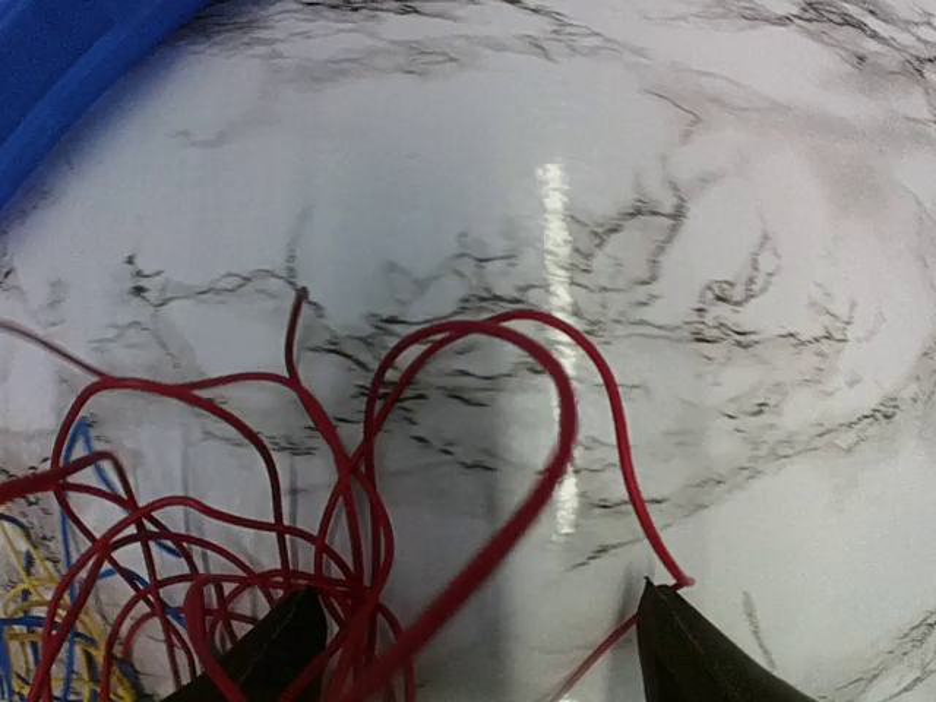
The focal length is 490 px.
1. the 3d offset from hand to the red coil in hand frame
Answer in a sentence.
Go 2.9 centimetres to the left, 2.2 centimetres down and 0.2 centimetres back.
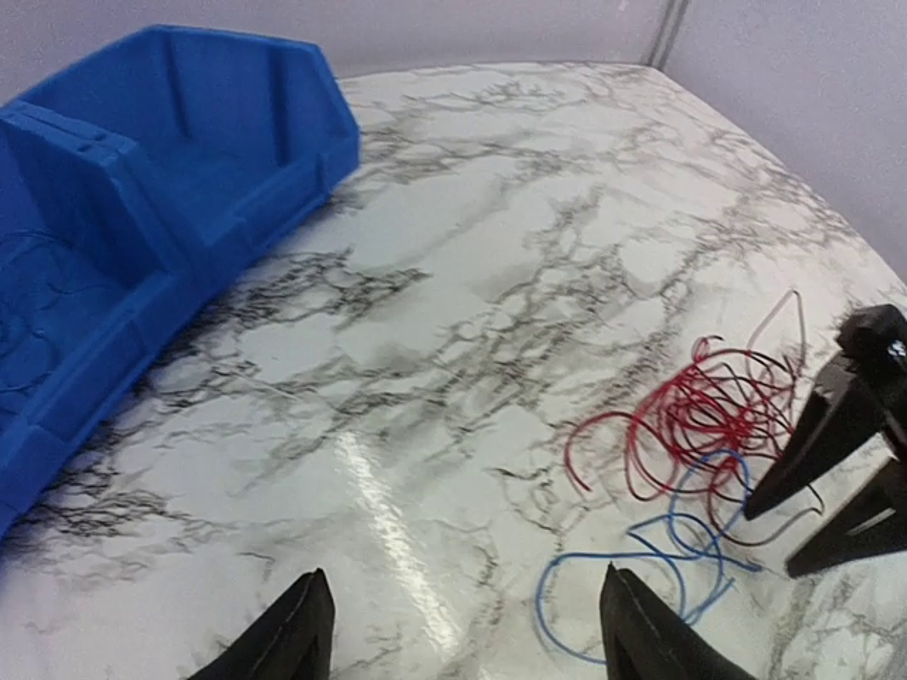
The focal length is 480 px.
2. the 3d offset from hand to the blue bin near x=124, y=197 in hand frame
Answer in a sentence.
Go 16.1 centimetres to the left, 7.8 centimetres up and 12.9 centimetres forward.
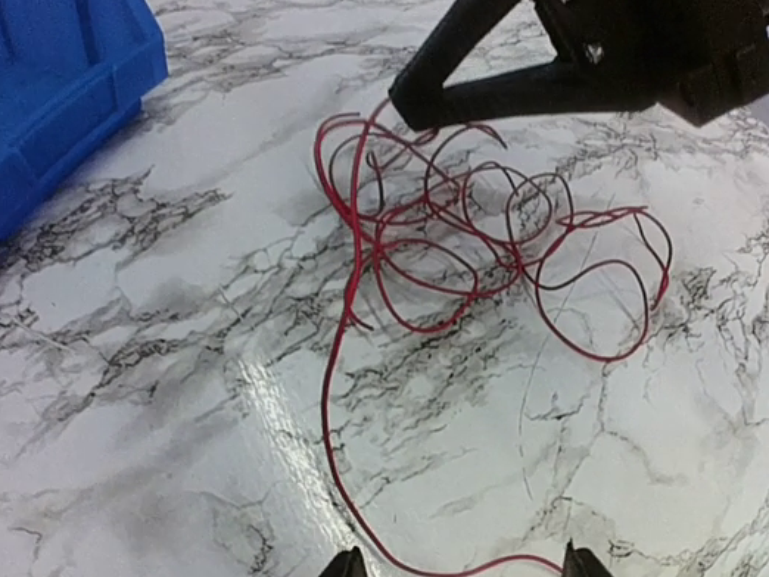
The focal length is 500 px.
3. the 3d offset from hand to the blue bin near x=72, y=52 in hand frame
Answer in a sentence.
Go 26.6 centimetres to the left, 15.3 centimetres up and 22.6 centimetres forward.
